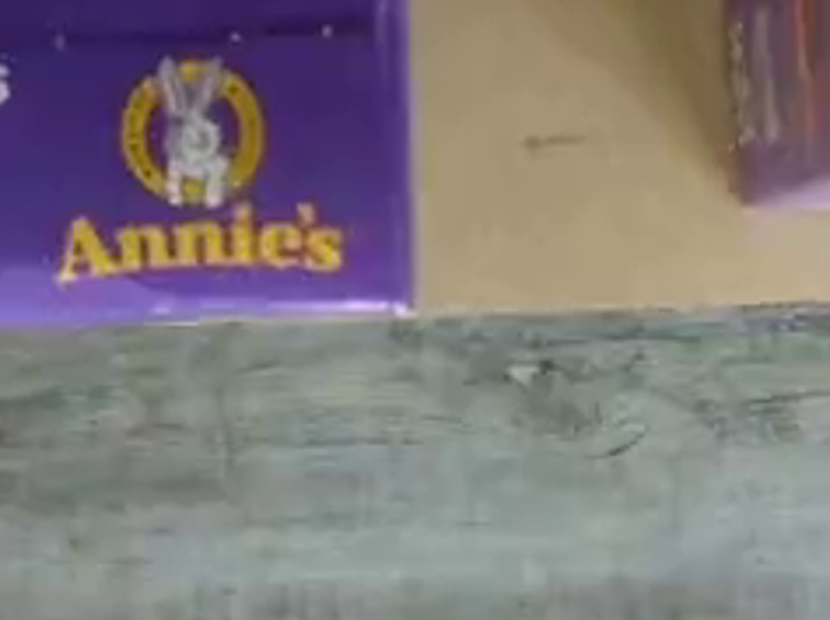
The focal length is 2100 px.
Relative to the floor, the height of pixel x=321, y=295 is 271 millimeters.
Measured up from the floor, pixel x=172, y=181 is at 273 millimeters.
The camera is 501 millimeters above the floor.
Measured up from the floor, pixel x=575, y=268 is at 69 millimeters.
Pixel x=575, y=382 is 0 millimeters above the floor.
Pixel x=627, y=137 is 72 millimeters above the floor.
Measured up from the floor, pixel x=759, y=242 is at 69 millimeters.
